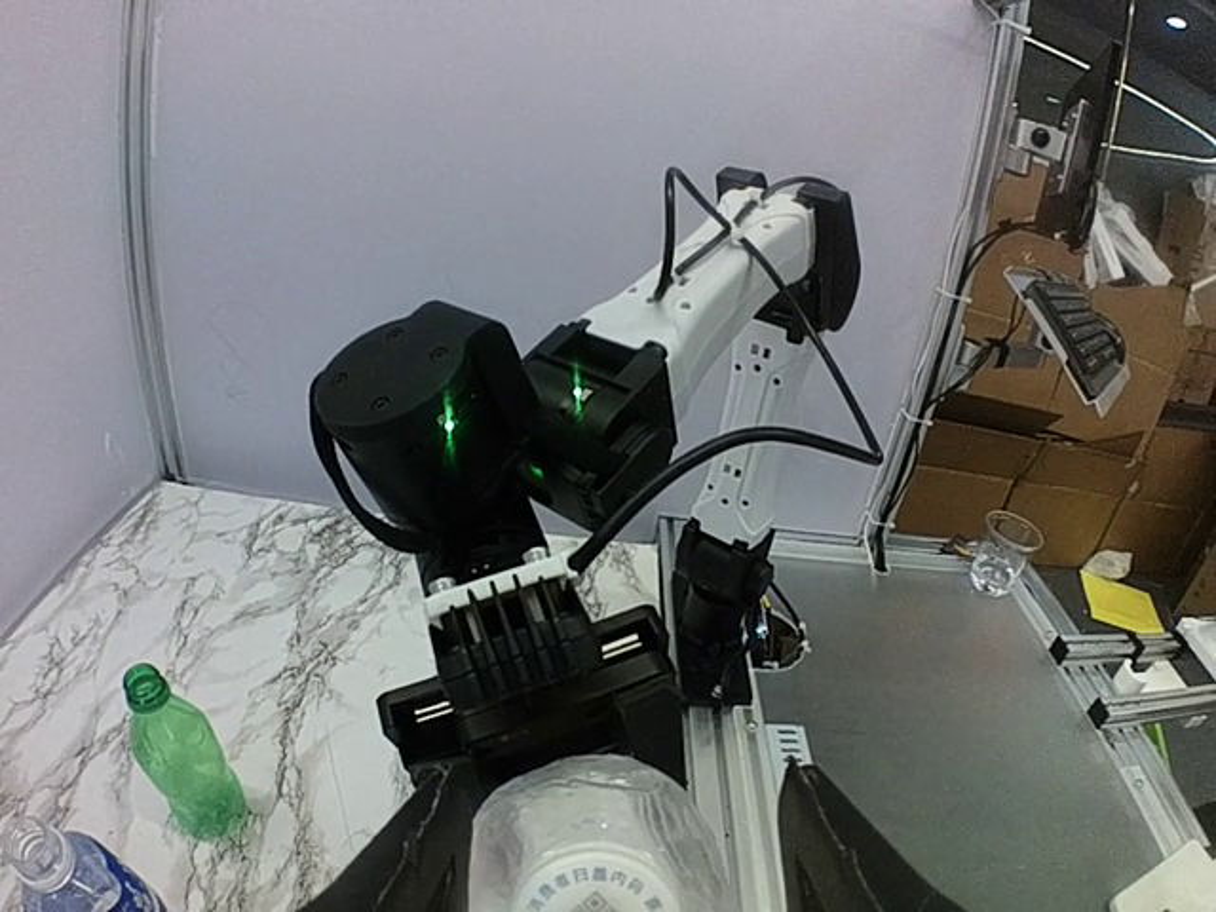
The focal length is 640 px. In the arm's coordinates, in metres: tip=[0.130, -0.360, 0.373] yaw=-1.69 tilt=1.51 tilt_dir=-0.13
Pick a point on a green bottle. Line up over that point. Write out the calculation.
Green bottle: pixel (175, 745)
Spot straight below the gripper: (618, 834)
Offset right in the picture ~ -0.261 m
Offset up in the picture ~ 0.143 m
Picture right, in the arm's axes = (cos(yaw), sin(yaw)) = (cos(-1.69), sin(-1.69)) = (-0.119, -0.993)
Picture up, in the arm's axes = (-sin(yaw), cos(yaw)) = (0.993, -0.119)
Move = offset right * picture right + offset up * picture up = -0.261 * (-0.119, -0.993) + 0.143 * (0.993, -0.119) = (0.173, 0.242) m
Target = tip + move = (0.130, -0.360) + (0.173, 0.242) = (0.303, -0.118) m
Distance to move = sqrt(0.173**2 + 0.242**2) = 0.297 m
Lined up to begin with (within 0.02 m)? 0.297 >= 0.02, so no
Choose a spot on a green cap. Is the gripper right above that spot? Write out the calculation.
Green cap: pixel (145, 688)
Spot straight below the gripper: (618, 834)
Offset right in the picture ~ -0.273 m
Offset up in the picture ~ 0.151 m
Picture right, in the arm's axes = (cos(yaw), sin(yaw)) = (cos(-1.69), sin(-1.69)) = (-0.119, -0.993)
Picture up, in the arm's axes = (-sin(yaw), cos(yaw)) = (0.993, -0.119)
Move = offset right * picture right + offset up * picture up = -0.273 * (-0.119, -0.993) + 0.151 * (0.993, -0.119) = (0.182, 0.253) m
Target = tip + move = (0.130, -0.360) + (0.182, 0.253) = (0.312, -0.107) m
Distance to move = sqrt(0.182**2 + 0.253**2) = 0.312 m
Lined up (within 0.02 m)? 0.312 >= 0.02, so no
